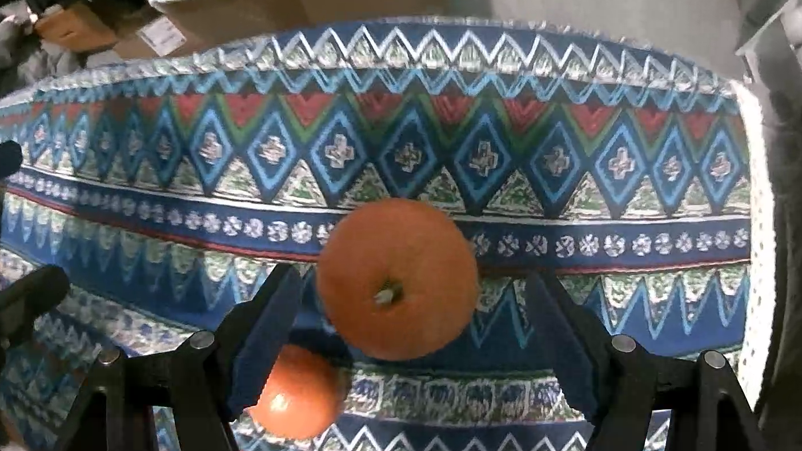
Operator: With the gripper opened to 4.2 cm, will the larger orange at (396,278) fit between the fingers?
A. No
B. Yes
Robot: A. No
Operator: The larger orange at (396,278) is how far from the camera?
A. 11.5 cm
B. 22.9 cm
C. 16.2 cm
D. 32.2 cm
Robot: A. 11.5 cm
